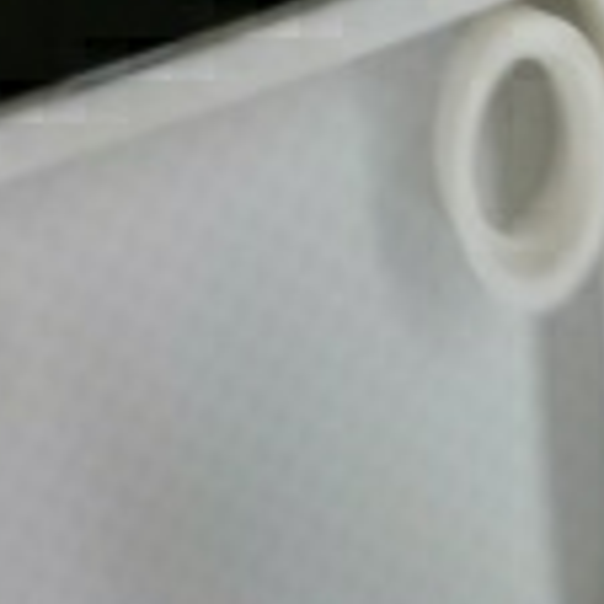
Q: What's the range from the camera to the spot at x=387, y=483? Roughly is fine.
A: 8 inches
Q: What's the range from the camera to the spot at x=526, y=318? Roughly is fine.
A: 8 inches
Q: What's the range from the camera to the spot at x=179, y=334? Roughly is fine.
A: 8 inches
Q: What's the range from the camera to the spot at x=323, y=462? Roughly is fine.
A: 8 inches
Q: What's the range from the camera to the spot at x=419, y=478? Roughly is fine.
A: 8 inches
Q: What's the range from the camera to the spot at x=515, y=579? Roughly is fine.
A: 8 inches
